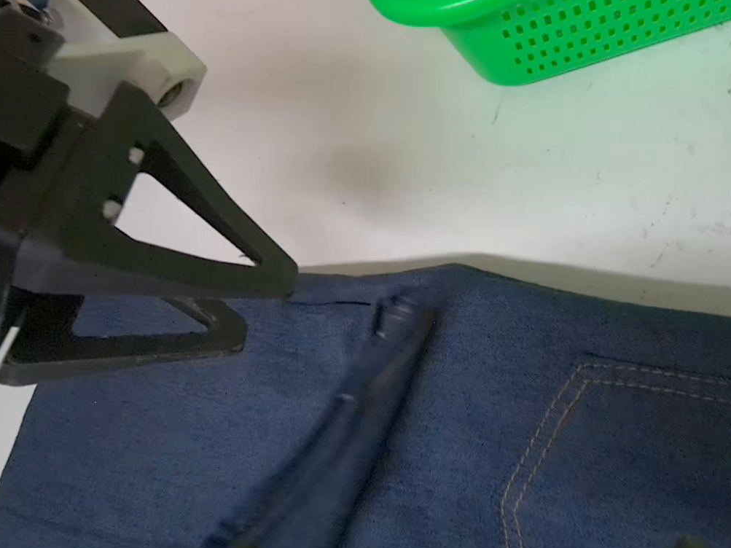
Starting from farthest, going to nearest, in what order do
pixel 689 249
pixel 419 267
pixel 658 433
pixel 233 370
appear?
pixel 233 370 → pixel 419 267 → pixel 689 249 → pixel 658 433

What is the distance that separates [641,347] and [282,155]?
28.6cm

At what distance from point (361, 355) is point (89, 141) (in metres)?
0.148

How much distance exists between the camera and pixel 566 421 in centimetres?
20.1

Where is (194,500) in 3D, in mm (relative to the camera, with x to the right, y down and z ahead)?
(-95, 124, 307)

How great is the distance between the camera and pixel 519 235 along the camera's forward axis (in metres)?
0.259

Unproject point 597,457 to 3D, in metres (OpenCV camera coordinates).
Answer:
(0.098, 0.072, 0.189)

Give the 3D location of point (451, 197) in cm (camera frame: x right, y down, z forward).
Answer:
(5.4, -4.3, 29.2)

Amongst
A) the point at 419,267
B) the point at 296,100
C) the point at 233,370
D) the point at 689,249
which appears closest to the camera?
the point at 689,249

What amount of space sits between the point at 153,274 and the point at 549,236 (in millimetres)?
182

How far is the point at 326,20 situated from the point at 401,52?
9.3 centimetres

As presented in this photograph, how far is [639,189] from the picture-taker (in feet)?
0.761

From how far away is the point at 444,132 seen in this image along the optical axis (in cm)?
31.3

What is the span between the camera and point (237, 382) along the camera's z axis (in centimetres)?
31.3

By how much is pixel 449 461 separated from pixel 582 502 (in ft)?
0.205

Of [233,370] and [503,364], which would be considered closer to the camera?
[503,364]

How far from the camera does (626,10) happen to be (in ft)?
0.732

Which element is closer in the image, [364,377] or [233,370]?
[364,377]

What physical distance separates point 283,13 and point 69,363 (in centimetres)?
34.7

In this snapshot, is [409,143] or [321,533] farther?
[409,143]

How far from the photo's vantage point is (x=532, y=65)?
267 millimetres

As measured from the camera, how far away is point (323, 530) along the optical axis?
249 mm

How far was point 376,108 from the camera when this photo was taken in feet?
1.156
